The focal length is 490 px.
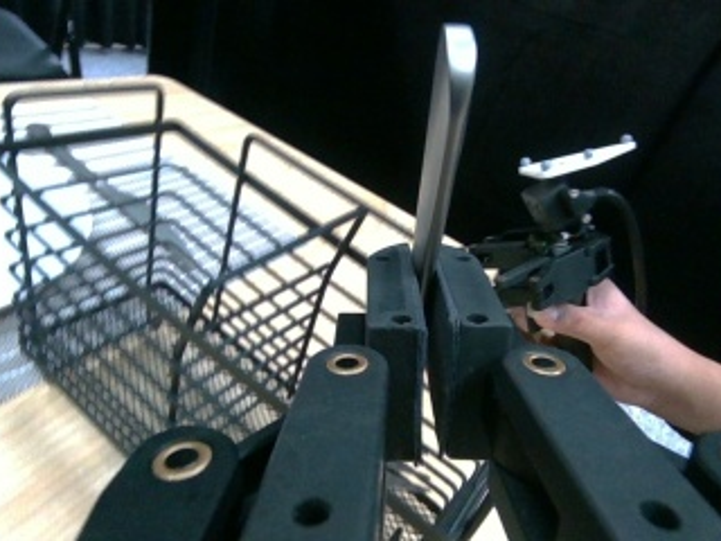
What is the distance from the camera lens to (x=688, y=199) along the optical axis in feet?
3.287

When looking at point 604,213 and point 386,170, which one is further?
point 386,170

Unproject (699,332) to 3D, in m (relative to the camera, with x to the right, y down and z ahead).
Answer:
(0.766, 0.140, 1.078)

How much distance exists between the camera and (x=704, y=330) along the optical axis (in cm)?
107.0

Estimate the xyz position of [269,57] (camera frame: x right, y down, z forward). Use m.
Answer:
(-0.263, -0.617, 1.419)

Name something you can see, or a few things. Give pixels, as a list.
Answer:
- flat silver metal utensil handle [447, 136]

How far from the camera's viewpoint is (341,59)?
4.259ft

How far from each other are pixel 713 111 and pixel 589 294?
85.0cm

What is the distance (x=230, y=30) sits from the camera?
1.345 metres

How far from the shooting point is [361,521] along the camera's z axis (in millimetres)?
47

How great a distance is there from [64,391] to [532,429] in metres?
0.260

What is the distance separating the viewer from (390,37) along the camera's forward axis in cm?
120.8

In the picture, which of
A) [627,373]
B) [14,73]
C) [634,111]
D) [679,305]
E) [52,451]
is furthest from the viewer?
[679,305]

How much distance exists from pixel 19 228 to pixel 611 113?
3.628 ft

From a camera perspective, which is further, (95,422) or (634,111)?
(634,111)

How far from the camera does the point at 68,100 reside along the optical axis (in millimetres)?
505

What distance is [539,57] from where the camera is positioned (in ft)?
3.453

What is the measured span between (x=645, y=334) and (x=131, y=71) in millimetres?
2261
